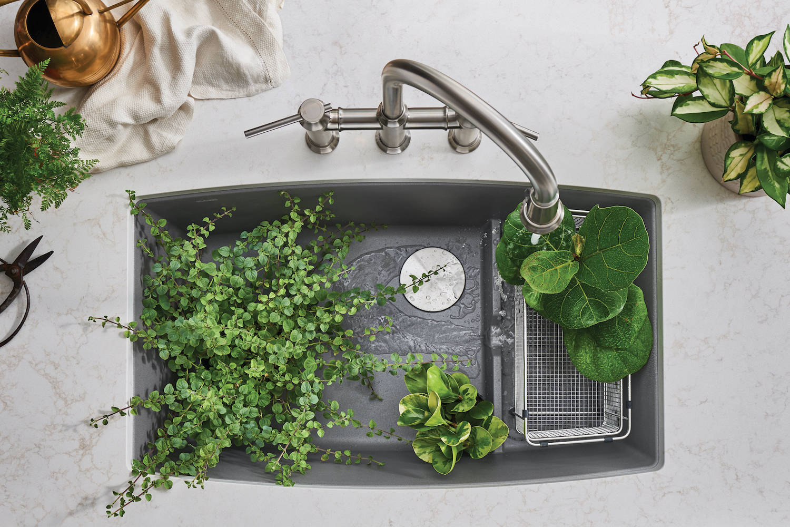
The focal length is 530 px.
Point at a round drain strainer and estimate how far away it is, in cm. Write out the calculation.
Position in the image: (437, 283)
Edges: (423, 249), (445, 309)
Size in pixels = √((445 - 423)² + (309 - 249)²) = 64 px
Physical size ≈ 11.4 cm
Distance from the camera = focal length · physical size / size in pixels = 530 · 11.4 / 64 = 94.4 cm
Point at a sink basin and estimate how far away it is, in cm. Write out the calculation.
Position in the image: (425, 330)
Edges: (132, 247), (662, 397)
Size in pixels = √((662 - 132)² + (397 - 247)²) = 551 px
Physical size ≈ 90.9 cm
Distance from the camera = focal length · physical size / size in pixels = 530 · 90.9 / 551 = 87.4 cm
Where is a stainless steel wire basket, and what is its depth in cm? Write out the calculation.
Position in the image: (562, 387)
Edges: (516, 288), (589, 441)
Size in pixels = √((589 - 516)² + (441 - 288)²) = 170 px
Physical size ≈ 27.8 cm
Distance from the camera = focal length · physical size / size in pixels = 530 · 27.8 / 170 = 86.7 cm
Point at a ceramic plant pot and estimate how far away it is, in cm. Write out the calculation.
Position in the image: (718, 150)
Edges: (711, 121), (736, 193)
Size in pixels = √((736 - 711)² + (193 - 121)²) = 76 px
Physical size ≈ 11.1 cm
Distance from the camera = focal length · physical size / size in pixels = 530 · 11.1 / 76 = 77.4 cm
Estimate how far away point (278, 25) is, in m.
0.80
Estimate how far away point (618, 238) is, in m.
0.69
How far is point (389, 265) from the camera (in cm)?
95.2
